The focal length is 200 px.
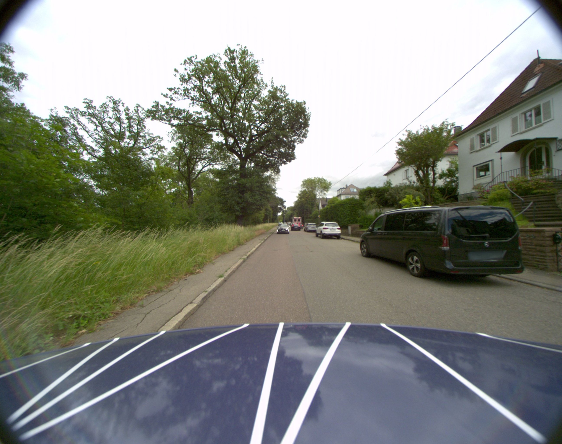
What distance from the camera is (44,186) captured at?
16.7 feet

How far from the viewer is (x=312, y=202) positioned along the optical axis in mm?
65047

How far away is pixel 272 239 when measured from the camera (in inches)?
751

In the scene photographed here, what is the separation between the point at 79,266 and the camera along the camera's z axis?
3381 mm

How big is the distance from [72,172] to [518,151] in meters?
26.0

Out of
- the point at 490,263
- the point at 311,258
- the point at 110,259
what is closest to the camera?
the point at 110,259

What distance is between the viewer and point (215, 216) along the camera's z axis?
19.9 meters

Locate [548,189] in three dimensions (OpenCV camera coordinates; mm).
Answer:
(15501, -2031, 11487)

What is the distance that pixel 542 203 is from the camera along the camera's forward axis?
9926 mm

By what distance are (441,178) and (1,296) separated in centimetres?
2886

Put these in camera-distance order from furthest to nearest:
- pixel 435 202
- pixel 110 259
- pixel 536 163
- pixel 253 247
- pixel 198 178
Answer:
pixel 198 178 → pixel 435 202 → pixel 536 163 → pixel 253 247 → pixel 110 259

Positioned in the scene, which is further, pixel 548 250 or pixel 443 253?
pixel 548 250

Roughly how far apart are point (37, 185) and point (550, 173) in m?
24.6

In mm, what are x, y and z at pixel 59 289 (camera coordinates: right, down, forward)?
(-3541, 1035, 3138)

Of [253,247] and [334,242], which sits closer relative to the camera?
[253,247]

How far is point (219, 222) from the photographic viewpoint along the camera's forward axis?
64.2 feet

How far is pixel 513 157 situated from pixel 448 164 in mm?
10246

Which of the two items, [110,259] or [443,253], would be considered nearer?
[110,259]

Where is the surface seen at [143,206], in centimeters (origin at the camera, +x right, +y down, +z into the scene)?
(-806, -102, 1149)

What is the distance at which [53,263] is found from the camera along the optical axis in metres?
3.54

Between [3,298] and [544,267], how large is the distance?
11.0 meters

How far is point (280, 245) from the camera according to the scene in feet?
45.8

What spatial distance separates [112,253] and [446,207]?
1883 cm
